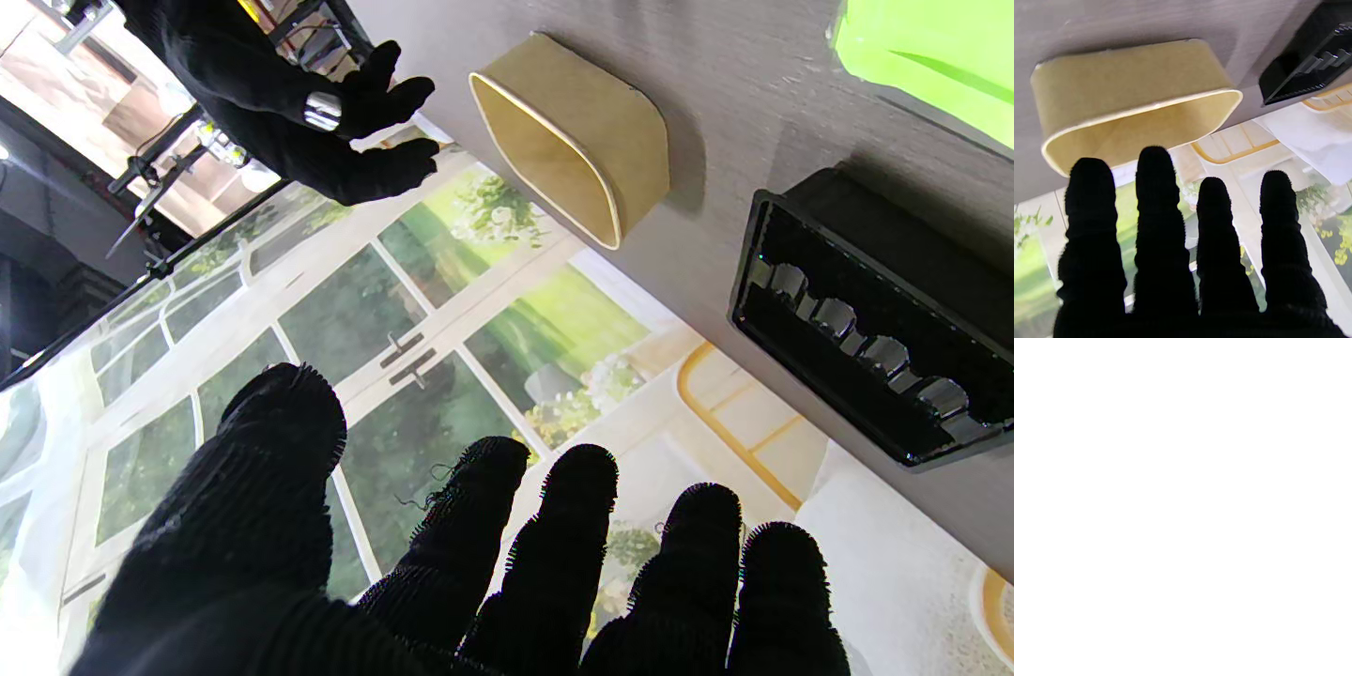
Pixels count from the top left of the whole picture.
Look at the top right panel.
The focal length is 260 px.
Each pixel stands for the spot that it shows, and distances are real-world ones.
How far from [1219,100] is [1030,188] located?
0.31 metres

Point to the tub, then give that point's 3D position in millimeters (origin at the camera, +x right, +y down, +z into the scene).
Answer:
(1129, 98), at (-36, -48, 180)

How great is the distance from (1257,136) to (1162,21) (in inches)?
15.55

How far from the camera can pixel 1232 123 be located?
52.8 centimetres

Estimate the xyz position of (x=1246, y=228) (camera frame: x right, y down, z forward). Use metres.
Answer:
(0.116, 0.107, 0.454)

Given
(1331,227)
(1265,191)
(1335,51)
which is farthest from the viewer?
(1331,227)

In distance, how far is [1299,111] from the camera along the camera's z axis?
0.56m

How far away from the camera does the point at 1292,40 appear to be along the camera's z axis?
0.29 m

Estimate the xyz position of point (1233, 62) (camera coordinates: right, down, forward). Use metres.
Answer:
(0.059, -0.122, 0.288)

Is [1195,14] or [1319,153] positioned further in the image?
[1319,153]

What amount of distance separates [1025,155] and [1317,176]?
1.591 feet

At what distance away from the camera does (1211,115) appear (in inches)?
11.26

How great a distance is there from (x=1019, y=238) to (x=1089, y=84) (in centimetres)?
37.7

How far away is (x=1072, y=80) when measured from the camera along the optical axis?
0.18m

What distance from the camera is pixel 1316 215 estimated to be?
457 millimetres

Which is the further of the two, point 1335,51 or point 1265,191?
point 1335,51

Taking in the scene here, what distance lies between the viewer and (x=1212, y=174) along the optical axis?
501mm

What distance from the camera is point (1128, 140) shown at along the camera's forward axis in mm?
298
